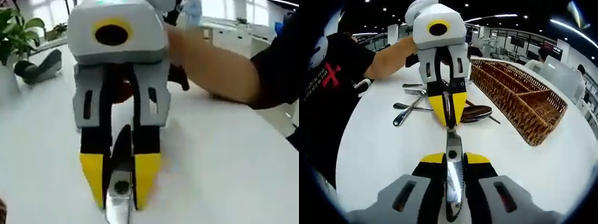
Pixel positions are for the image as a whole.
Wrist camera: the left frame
The depth at the spot at (79, 7) is 105 mm.
Seen from the camera, of the spot at (225, 90) and the spot at (161, 37) the further one is the spot at (225, 90).
The nearer to the camera, of the spot at (232, 65) and the spot at (53, 178), is the spot at (53, 178).
